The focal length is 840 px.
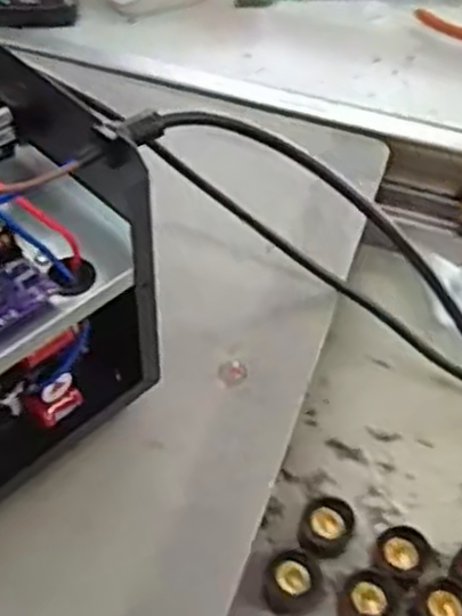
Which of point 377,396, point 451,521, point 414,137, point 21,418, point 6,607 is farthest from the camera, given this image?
point 414,137

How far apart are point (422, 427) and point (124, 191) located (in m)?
0.318

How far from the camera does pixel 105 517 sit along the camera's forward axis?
0.500m

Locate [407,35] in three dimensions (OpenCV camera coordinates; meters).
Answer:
(0.165, -0.254, 0.807)

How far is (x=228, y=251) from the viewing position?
632mm

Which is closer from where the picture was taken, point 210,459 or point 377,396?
point 210,459

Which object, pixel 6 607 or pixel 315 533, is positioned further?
pixel 315 533

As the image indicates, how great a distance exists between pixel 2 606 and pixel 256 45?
0.547 metres

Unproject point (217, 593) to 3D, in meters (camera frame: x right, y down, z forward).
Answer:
(-0.008, 0.164, 0.476)

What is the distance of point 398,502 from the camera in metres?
0.588

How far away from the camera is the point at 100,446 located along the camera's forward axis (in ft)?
1.721

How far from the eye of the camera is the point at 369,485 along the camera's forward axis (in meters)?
0.602

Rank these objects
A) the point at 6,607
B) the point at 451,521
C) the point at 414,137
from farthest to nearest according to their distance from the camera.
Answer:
the point at 414,137, the point at 451,521, the point at 6,607

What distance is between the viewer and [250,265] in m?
0.627

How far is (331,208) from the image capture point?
0.658 meters

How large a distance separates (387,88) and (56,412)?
43.9 centimetres

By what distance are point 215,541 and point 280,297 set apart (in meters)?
0.191

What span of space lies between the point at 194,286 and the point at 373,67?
301 mm

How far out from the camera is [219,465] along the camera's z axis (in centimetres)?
52.6

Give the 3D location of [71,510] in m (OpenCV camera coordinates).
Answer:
(-0.096, 0.122, 0.500)

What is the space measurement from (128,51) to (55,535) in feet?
1.517

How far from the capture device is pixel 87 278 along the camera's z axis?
1.455ft
